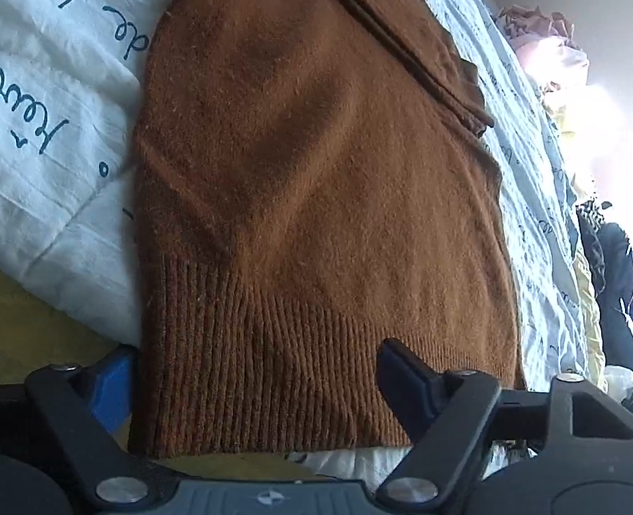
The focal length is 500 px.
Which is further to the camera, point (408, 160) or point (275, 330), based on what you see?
point (408, 160)

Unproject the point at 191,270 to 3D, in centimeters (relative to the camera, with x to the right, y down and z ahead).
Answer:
(-4.0, 0.4, 15.4)

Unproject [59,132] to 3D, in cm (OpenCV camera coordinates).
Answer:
(-7.8, -3.8, 13.4)

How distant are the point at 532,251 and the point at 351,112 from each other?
39.5cm

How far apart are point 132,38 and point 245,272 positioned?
10.0cm

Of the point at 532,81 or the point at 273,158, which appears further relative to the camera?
the point at 532,81

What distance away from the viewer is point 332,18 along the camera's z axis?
30.1 centimetres

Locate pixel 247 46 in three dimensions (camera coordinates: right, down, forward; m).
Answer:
(-0.031, -0.097, 0.211)

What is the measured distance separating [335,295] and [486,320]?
0.193 m

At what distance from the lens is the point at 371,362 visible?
21.2 cm

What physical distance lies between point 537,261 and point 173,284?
1.748 feet

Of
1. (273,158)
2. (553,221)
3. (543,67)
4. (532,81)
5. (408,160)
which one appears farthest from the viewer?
(543,67)

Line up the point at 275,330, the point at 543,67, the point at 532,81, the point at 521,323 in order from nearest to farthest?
the point at 275,330
the point at 521,323
the point at 532,81
the point at 543,67

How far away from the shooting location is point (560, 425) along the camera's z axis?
0.078 meters

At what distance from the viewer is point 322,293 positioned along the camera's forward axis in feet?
0.666

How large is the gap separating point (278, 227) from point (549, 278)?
51.2cm

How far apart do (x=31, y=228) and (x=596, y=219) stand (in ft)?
4.680

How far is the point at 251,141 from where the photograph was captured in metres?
0.196

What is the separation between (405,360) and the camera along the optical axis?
130 mm

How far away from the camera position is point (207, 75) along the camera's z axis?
0.186 m

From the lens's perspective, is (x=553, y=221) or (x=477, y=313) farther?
(x=553, y=221)

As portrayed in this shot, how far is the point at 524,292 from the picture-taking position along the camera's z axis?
1.620 ft

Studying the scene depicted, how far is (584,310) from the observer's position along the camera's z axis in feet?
2.649
